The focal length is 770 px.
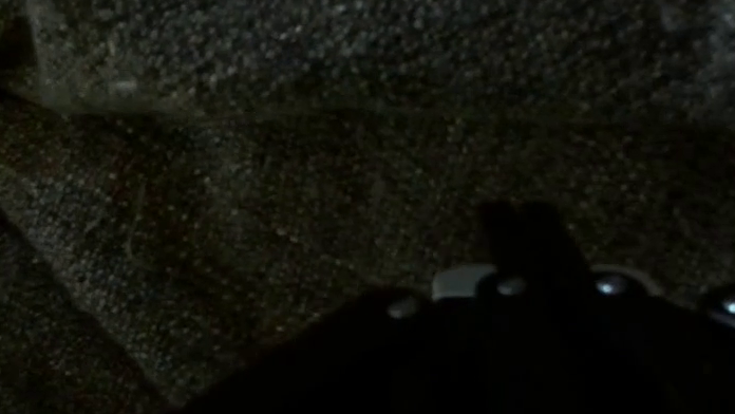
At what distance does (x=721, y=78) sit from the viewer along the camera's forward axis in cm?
14.8

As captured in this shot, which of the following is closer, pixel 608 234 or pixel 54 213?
pixel 608 234

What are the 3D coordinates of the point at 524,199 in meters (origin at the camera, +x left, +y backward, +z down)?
(-0.037, -0.180, -0.002)

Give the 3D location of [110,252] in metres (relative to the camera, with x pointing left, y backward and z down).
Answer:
(0.079, -0.240, 0.014)

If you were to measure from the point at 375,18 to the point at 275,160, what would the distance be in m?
0.053

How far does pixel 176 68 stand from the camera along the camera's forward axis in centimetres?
19.1

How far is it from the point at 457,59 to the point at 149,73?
0.079 meters

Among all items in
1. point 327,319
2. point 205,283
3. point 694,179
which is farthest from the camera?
point 205,283

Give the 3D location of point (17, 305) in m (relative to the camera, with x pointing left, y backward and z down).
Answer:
(0.108, -0.244, 0.030)

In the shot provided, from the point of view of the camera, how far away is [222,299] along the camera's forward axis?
0.235m

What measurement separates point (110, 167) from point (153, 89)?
5.2 cm

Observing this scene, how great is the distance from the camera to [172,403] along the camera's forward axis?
242 millimetres

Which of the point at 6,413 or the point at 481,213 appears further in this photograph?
the point at 6,413

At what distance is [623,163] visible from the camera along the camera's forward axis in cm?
16.8

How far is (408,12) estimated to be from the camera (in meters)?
0.170

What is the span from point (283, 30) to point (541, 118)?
0.209ft

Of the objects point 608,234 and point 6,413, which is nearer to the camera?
point 608,234

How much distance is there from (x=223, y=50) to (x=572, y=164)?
0.287ft

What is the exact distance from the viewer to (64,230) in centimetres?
24.0

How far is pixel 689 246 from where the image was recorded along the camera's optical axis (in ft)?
0.555

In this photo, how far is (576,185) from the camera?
175 millimetres

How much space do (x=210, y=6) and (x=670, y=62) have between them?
0.349 feet

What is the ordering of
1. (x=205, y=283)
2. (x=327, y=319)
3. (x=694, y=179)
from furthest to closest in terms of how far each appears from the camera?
(x=205, y=283) → (x=694, y=179) → (x=327, y=319)
